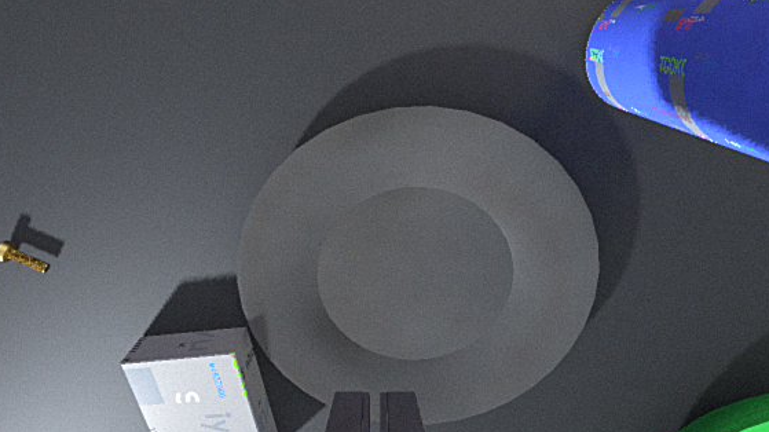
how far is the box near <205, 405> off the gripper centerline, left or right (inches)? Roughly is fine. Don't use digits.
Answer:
Left: four inches.
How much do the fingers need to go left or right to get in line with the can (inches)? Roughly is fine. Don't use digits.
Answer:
Right: four inches.
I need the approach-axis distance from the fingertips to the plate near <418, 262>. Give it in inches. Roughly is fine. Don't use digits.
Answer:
Five inches.
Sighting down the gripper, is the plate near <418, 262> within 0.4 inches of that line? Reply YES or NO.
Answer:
NO.
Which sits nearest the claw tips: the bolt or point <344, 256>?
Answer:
Point <344, 256>.
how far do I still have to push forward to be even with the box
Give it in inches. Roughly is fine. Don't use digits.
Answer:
Four inches.
